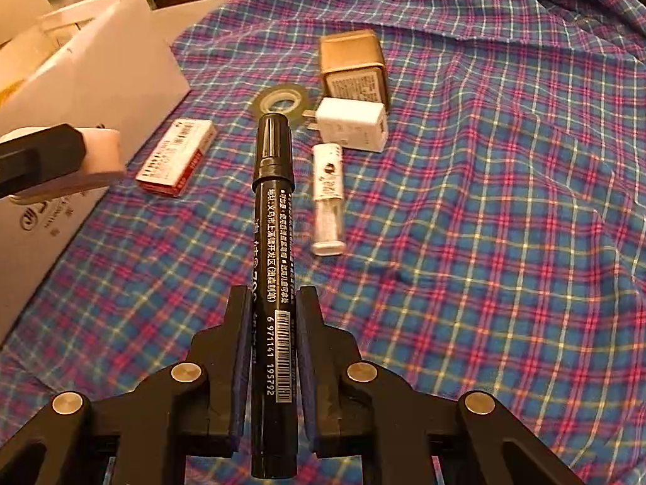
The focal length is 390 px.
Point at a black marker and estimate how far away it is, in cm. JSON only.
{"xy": [272, 249], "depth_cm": 12.6}
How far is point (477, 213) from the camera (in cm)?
20.2
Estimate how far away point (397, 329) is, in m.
0.18
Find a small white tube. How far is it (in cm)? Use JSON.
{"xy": [328, 199], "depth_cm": 23.4}
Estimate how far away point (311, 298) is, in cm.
11.5
